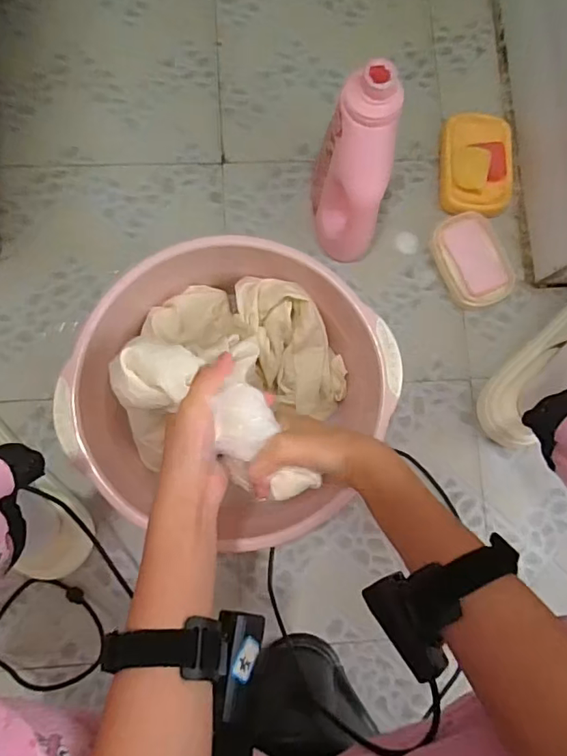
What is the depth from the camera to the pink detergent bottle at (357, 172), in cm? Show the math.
Opposite edges: (386, 59), (329, 256)
Physical size across the view ≈ 22.3 cm
Size in the image = √((386 - 329)² + (256 - 59)²) = 205 px
Focal length ≈ 510 px
Distance = focal length · physical size / size in the image = 510 · 22.3 / 205 = 55.5 cm
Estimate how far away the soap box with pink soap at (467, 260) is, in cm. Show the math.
Opposite edges: (448, 217), (493, 304)
Physical size across the view ≈ 12.7 cm
Size in the image = √((493 - 448)² + (304 - 217)²) = 98 px
Distance = focal length · physical size / size in the image = 510 · 12.7 / 98 = 66.1 cm
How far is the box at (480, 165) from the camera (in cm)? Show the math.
Opposite edges: (485, 114), (485, 217)
Physical size across the view ≈ 13.6 cm
Size in the image = 217 - 114 = 103 px
Distance = focal length · physical size / size in the image = 510 · 13.6 / 103 = 67.3 cm
